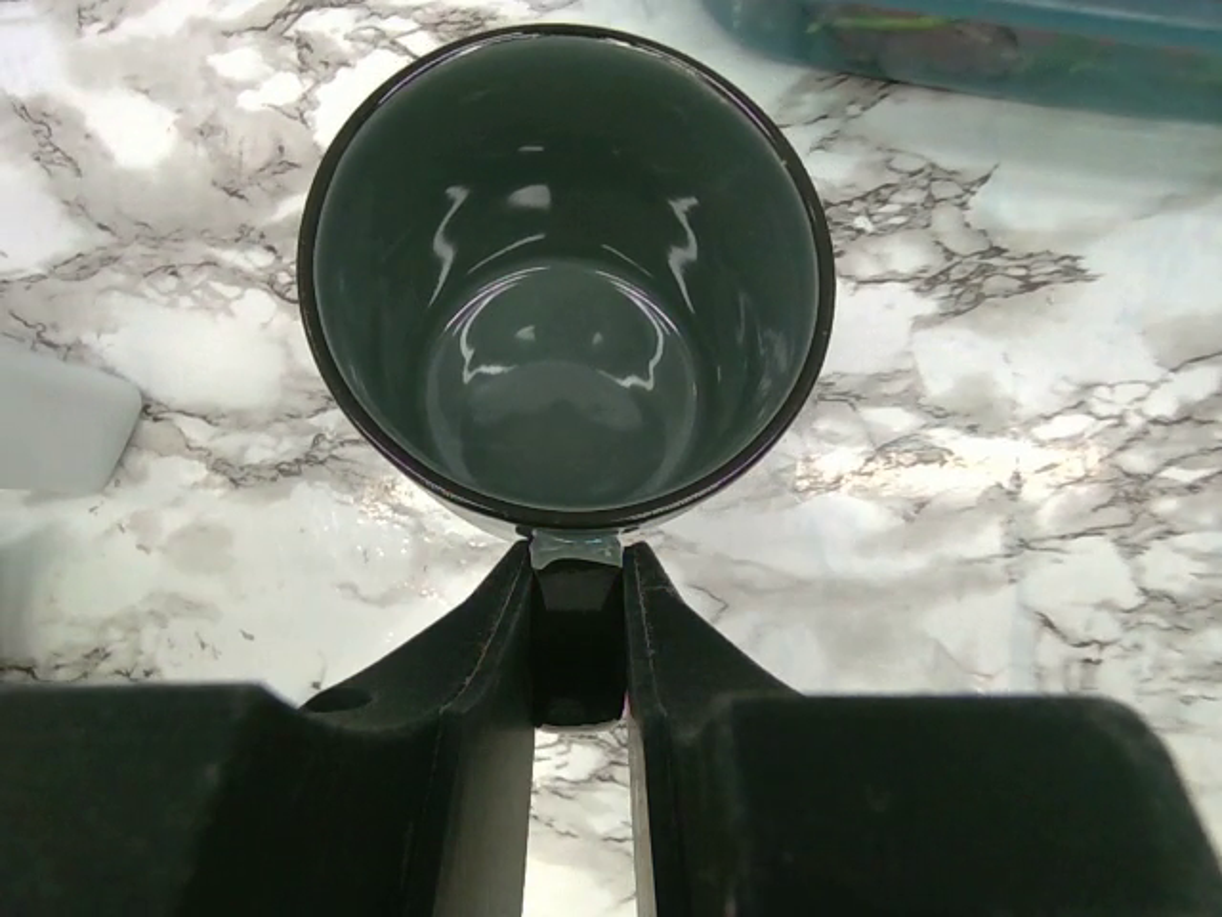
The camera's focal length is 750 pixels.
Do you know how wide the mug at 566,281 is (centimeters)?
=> roughly 9.2 cm
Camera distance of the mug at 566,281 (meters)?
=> roughly 0.174 m
